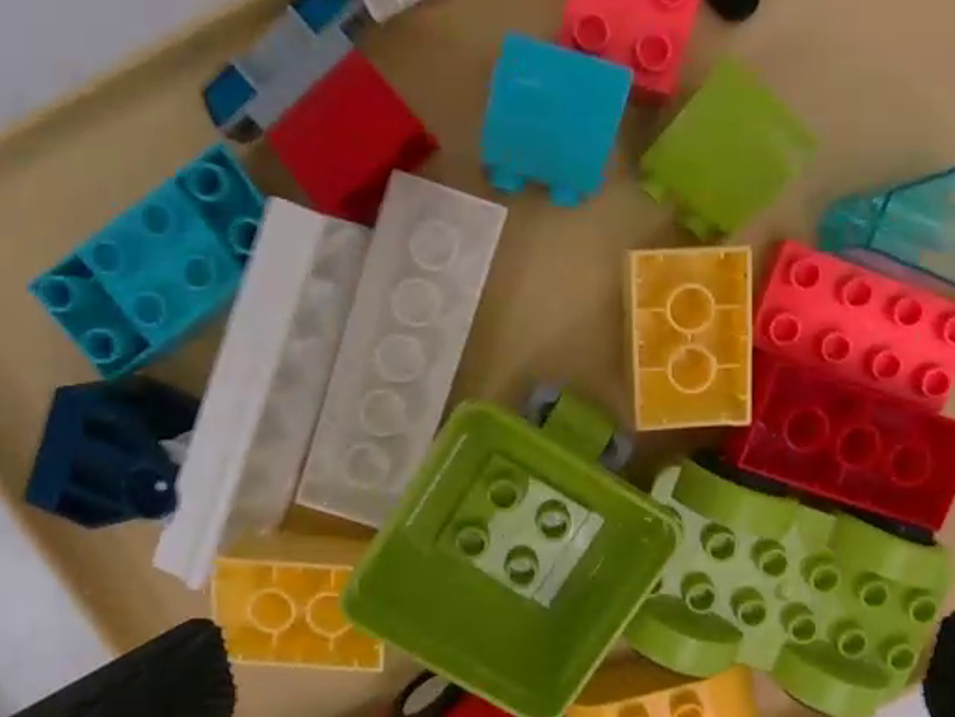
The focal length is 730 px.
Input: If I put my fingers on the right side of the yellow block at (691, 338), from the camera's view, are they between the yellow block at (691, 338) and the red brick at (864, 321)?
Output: yes
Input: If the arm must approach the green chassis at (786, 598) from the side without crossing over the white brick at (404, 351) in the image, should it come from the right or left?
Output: right
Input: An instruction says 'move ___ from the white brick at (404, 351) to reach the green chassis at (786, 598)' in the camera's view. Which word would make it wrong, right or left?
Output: left
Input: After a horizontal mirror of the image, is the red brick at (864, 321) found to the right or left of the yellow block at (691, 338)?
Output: left
